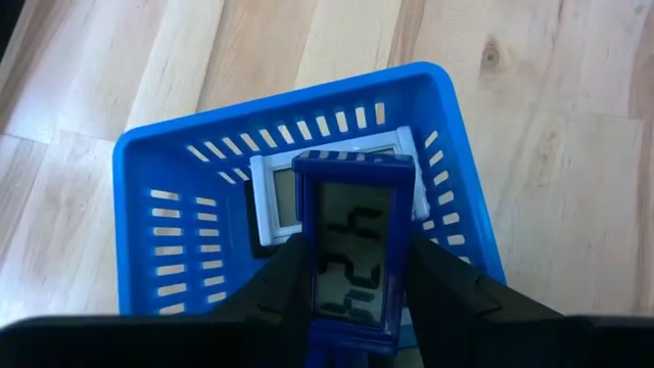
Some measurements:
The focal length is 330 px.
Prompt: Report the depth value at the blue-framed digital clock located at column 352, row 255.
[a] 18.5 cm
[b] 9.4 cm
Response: b

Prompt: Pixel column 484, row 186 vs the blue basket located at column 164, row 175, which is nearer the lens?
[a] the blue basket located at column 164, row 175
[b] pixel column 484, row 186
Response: a

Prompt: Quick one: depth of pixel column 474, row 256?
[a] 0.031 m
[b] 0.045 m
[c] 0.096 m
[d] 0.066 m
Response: c

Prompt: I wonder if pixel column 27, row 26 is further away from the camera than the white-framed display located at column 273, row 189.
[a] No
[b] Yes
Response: b

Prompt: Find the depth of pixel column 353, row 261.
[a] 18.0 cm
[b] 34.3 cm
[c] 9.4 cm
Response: c

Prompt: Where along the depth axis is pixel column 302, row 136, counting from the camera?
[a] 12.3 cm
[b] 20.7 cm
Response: a

